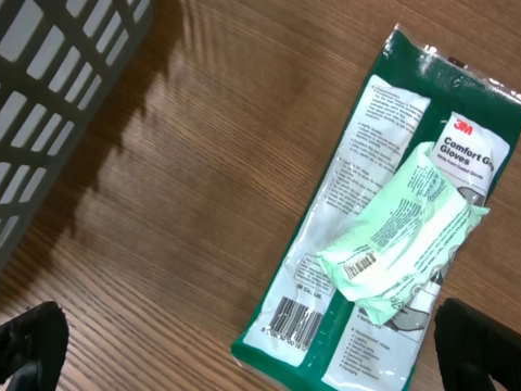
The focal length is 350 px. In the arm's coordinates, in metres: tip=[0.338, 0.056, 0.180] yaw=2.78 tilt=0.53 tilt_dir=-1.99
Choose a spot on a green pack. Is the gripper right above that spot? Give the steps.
Green pack: pixel (309, 342)
Where the gripper would land: (242, 255)
Offset right in the image: about 0.052 m
Offset up in the image: about -0.065 m
Image right, in the arm's axes = (cos(yaw), sin(yaw)) = (cos(2.78), sin(2.78)) = (-0.935, 0.354)
Image up, in the arm's axes = (-sin(yaw), cos(yaw)) = (-0.354, -0.935)
Move = offset right * image right + offset up * image up = 0.052 * (-0.935, 0.354) + (-0.065) * (-0.354, -0.935) = (-0.026, 0.079) m
Goal = tip + move = (0.338, 0.056) + (-0.026, 0.079) = (0.312, 0.135) m
Distance to move = sqrt((-0.026)^2 + 0.079^2) = 0.083 m
Lined up (within 0.02 m)? 0.083 >= 0.02, so no
